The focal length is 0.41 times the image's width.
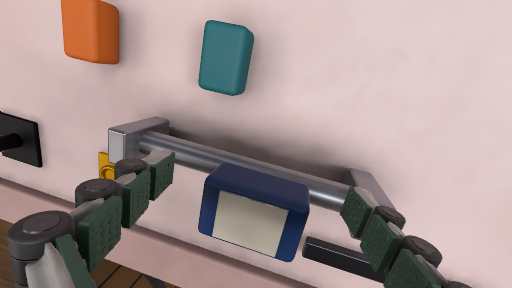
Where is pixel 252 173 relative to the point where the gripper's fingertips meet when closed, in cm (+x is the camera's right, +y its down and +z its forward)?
(-0.5, -0.5, 1.2)

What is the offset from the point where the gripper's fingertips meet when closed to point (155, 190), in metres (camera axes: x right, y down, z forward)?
(-0.059, -0.001, -0.024)

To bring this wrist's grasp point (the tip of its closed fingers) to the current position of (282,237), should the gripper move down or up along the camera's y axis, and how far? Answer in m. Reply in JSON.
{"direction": "down", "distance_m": 0.033}

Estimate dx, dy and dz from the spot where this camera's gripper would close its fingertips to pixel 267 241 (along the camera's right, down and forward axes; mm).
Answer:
(4, 36, -6)

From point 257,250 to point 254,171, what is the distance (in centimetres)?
5.3

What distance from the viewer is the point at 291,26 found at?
0.207 metres

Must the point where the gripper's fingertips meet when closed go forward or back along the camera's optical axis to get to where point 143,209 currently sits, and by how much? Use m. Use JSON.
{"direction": "back", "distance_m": 0.036}

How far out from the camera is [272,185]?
14.8cm

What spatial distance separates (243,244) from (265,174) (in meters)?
0.049

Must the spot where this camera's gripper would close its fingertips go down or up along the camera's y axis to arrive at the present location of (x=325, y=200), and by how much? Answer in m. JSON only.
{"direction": "down", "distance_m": 0.022}

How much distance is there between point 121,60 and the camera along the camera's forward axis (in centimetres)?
25.3

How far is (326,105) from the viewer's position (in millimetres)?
220

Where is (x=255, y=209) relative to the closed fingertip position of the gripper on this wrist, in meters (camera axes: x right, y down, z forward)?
(-0.003, 0.014, -0.010)

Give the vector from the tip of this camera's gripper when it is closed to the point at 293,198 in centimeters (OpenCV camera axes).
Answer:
(2.1, 0.8, -0.9)

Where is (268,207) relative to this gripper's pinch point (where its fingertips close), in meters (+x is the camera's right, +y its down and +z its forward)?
(0.005, 0.012, -0.013)

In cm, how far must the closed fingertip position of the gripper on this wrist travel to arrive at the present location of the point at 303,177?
6.4

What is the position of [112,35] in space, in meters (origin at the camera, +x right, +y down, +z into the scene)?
(-0.151, -0.114, 0.233)

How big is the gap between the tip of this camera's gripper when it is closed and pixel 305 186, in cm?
3.4

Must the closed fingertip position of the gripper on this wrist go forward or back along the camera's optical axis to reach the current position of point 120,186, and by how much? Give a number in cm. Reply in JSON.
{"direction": "back", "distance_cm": 5.1}

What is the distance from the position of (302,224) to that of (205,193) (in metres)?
0.064
